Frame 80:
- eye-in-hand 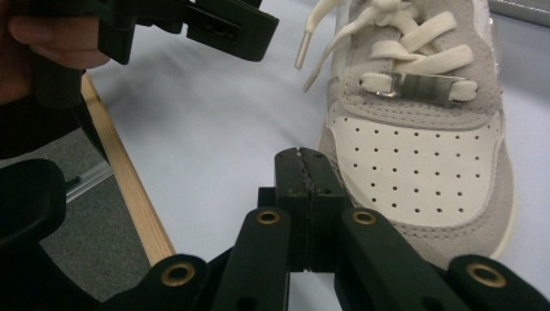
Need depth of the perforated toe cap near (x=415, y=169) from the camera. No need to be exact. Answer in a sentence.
From the look of it, the perforated toe cap near (x=415, y=169) is 10 centimeters from the camera.
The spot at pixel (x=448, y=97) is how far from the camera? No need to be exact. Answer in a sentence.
The spot at pixel (x=448, y=97) appears at a camera distance of 9 centimeters.
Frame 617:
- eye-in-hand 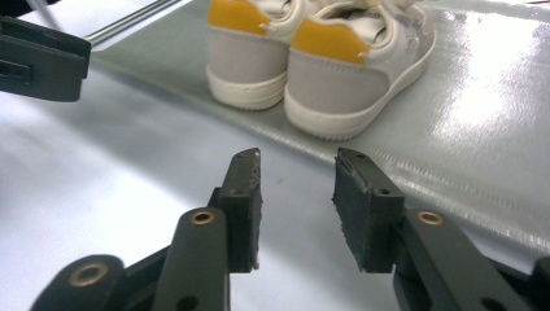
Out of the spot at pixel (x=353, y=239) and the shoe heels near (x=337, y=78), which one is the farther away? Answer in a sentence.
Given the spot at pixel (x=353, y=239) and the shoe heels near (x=337, y=78), the farther one from the lens is the shoe heels near (x=337, y=78).
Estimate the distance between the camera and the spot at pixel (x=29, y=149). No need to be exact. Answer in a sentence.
The spot at pixel (x=29, y=149) sits 20 centimeters from the camera.
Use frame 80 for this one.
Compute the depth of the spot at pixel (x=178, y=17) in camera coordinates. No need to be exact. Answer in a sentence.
The z-distance from the camera to the spot at pixel (x=178, y=17) is 12 centimeters.
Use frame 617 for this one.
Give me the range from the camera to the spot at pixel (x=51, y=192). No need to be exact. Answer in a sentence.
The depth of the spot at pixel (x=51, y=192) is 17 centimeters.
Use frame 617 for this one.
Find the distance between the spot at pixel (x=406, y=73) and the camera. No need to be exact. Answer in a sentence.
The photo places the spot at pixel (x=406, y=73) at a depth of 19 centimeters.
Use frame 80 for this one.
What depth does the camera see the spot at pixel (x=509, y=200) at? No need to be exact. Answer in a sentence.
Relative to the camera, the spot at pixel (x=509, y=200) sits at a depth of 9 centimeters.
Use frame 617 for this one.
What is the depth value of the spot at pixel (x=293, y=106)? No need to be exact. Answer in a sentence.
The photo places the spot at pixel (x=293, y=106) at a depth of 17 centimeters.
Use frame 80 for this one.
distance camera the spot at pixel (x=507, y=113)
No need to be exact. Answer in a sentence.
In camera coordinates, the spot at pixel (x=507, y=113) has a depth of 14 centimeters.
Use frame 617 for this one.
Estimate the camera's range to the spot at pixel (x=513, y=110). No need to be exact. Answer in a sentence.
The camera sees the spot at pixel (x=513, y=110) at a depth of 19 centimeters.
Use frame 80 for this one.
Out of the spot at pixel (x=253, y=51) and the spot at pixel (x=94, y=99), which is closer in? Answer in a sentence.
When the spot at pixel (x=253, y=51) and the spot at pixel (x=94, y=99) are compared by distance to the camera, the closer is the spot at pixel (x=253, y=51).
